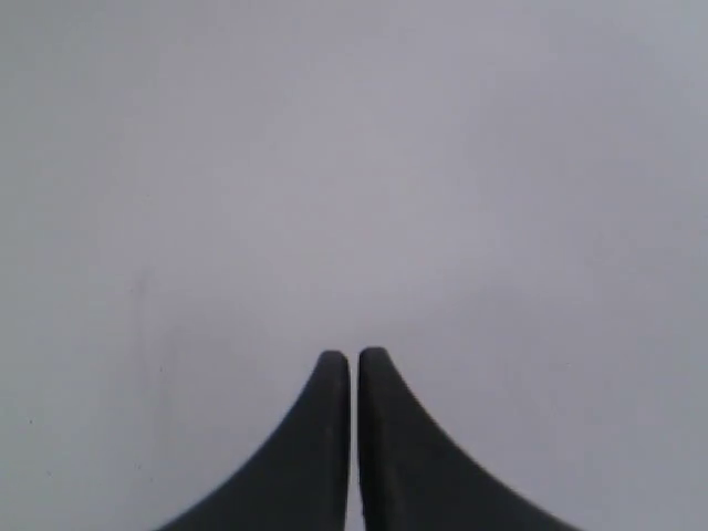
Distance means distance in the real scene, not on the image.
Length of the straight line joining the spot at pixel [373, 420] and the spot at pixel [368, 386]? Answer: About 1.0 cm.
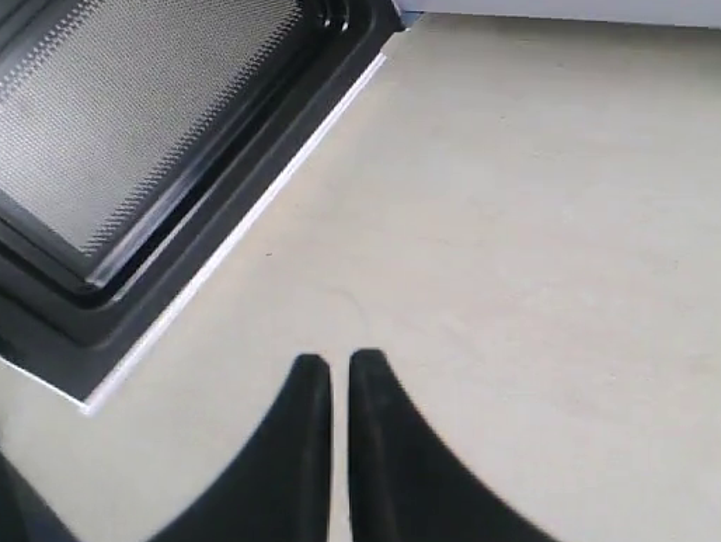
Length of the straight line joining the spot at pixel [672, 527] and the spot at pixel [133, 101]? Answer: About 35.0 cm.
